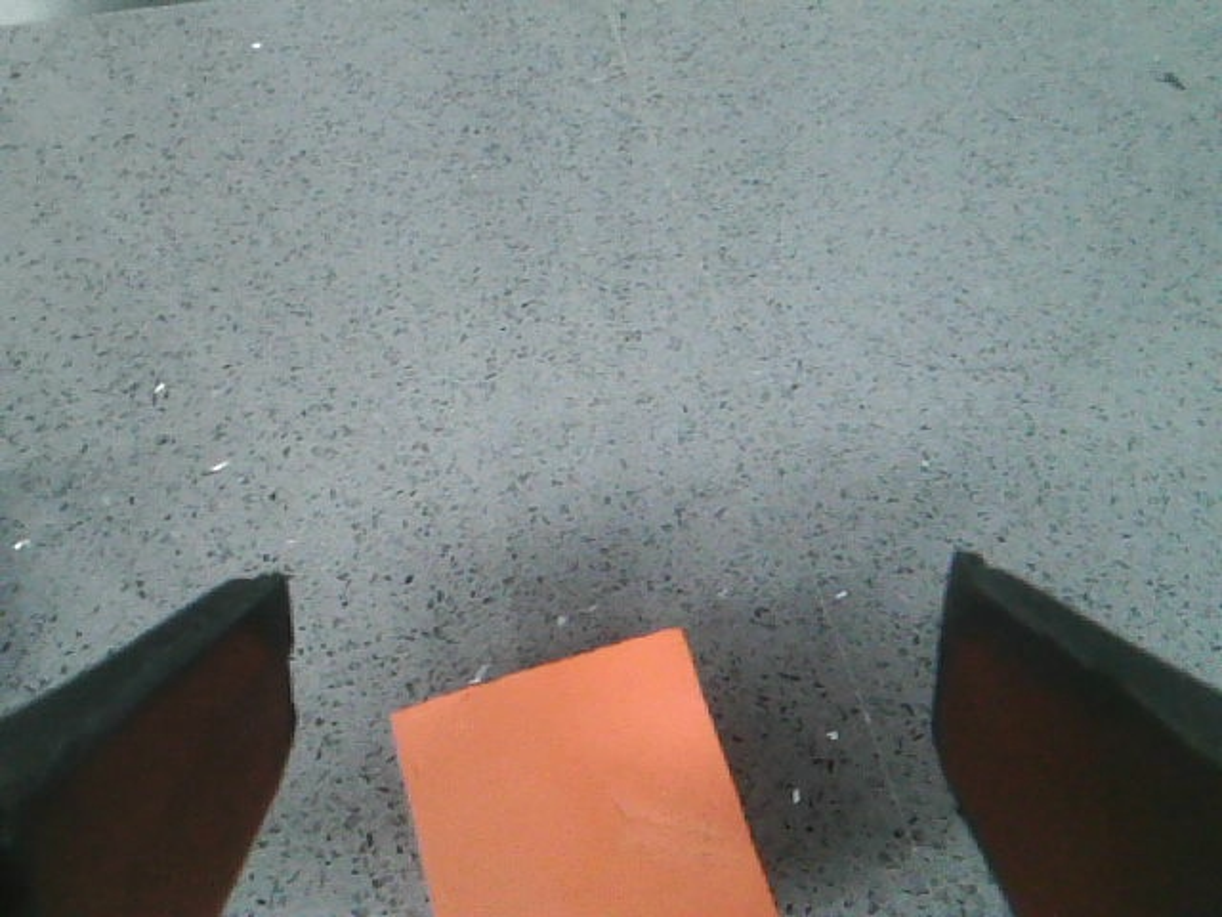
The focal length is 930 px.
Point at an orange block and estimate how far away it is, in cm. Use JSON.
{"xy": [569, 784], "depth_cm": 17.4}
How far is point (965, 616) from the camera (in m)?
0.10
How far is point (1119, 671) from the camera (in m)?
0.07
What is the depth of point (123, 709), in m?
0.07
